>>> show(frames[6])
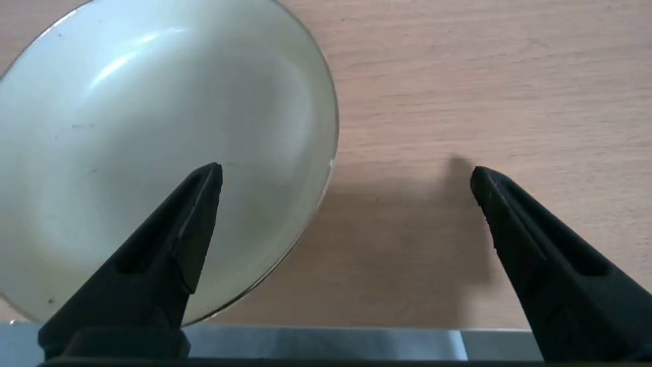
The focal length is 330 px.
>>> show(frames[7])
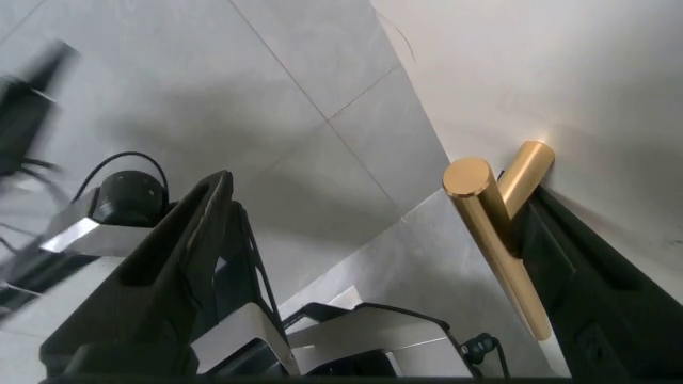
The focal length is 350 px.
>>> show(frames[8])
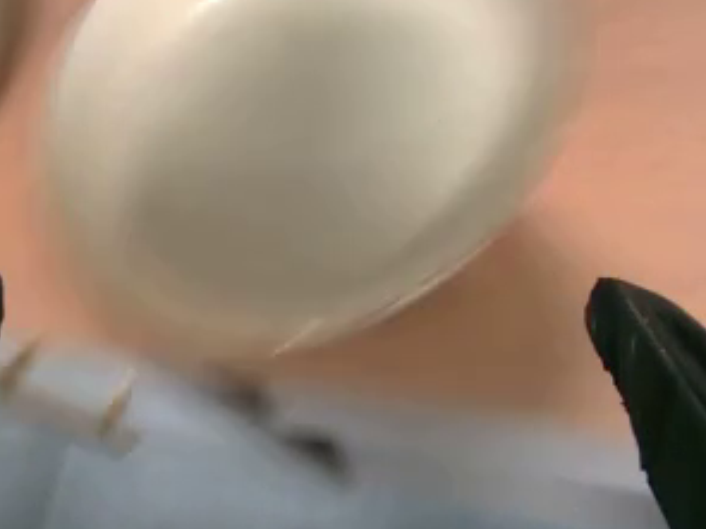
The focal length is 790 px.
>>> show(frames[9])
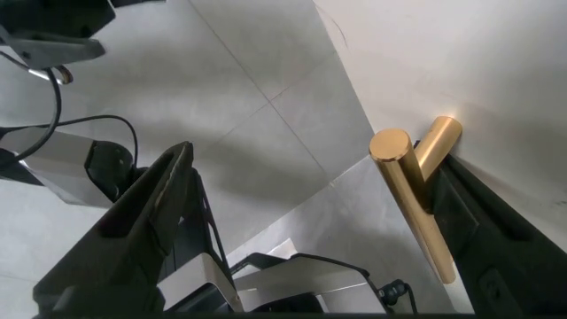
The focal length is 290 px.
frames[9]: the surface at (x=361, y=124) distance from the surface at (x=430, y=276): 404 millimeters
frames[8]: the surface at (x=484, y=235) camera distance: 220 millimeters
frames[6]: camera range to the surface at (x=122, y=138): 172 millimeters
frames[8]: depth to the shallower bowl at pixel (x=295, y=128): 252 millimeters
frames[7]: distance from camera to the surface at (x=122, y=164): 607 millimeters
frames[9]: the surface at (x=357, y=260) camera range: 786 millimeters
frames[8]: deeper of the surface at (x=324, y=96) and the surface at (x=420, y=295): the surface at (x=324, y=96)
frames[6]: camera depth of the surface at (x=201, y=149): 168 millimeters
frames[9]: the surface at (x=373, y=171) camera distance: 882 millimeters
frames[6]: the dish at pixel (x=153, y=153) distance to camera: 169 millimeters
